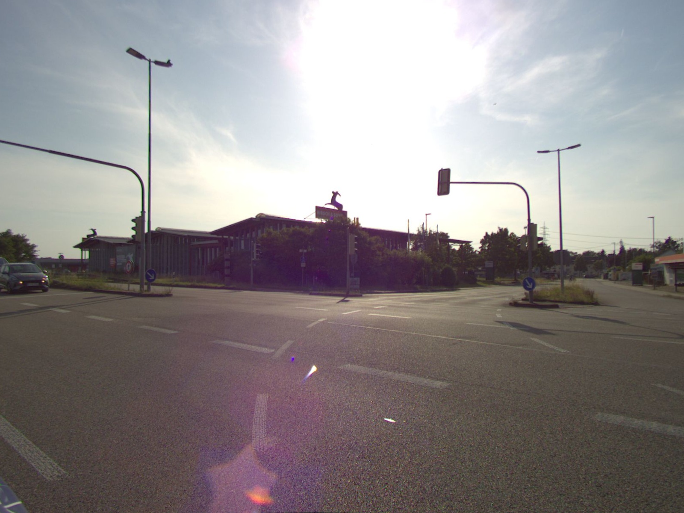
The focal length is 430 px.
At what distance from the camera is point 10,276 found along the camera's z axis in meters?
20.0

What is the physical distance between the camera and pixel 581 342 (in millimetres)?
7910

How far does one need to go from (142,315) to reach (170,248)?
64.3 m

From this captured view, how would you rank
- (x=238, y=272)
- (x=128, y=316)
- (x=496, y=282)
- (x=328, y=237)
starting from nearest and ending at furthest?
(x=128, y=316)
(x=328, y=237)
(x=238, y=272)
(x=496, y=282)

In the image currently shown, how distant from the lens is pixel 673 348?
751 centimetres

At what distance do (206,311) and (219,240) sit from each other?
60.2 metres

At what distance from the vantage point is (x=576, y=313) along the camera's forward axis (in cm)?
1546

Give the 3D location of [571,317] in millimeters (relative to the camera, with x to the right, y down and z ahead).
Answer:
(6844, 1789, 13211)

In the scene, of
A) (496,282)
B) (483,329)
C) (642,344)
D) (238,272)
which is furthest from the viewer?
(496,282)

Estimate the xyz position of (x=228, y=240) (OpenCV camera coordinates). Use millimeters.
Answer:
(-16619, -2255, 61457)

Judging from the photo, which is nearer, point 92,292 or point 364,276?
point 92,292

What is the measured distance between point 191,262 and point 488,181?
56.6 meters

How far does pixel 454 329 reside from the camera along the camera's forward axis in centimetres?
950

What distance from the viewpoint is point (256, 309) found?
1316cm

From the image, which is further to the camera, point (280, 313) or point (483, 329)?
point (280, 313)

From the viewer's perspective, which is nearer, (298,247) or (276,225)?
(298,247)

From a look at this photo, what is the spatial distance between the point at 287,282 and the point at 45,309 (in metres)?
24.6

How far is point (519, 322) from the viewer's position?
11383 mm

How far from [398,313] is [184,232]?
223ft

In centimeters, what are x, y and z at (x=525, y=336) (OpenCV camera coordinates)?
(361, 153, 868)

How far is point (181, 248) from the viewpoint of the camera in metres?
69.3

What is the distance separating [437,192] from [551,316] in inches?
380

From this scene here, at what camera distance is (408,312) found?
45.0 ft
